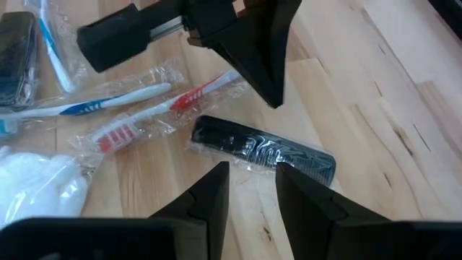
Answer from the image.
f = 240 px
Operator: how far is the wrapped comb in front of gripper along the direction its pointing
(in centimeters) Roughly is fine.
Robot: 9
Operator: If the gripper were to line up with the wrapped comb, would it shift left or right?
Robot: right
